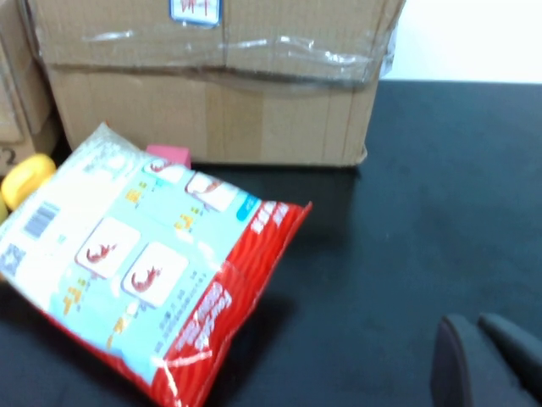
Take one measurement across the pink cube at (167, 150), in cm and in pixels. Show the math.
Physical span ≈ 3.7 cm
Edges: (152, 145), (189, 158)
Apparent span = sqrt((189 - 152)^2 + (158 - 145)^2) = 39 px
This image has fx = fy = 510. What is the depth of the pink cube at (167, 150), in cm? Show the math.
Distance = focal length * physical span / apparent span = 510 * 3.7 / 39 = 48.4 cm
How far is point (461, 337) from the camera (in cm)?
10.3
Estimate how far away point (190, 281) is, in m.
0.31
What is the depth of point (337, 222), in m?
0.47
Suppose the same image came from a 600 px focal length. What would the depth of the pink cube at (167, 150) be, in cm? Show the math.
Distance = focal length * physical span / apparent span = 600 * 3.7 / 39 = 56.9 cm
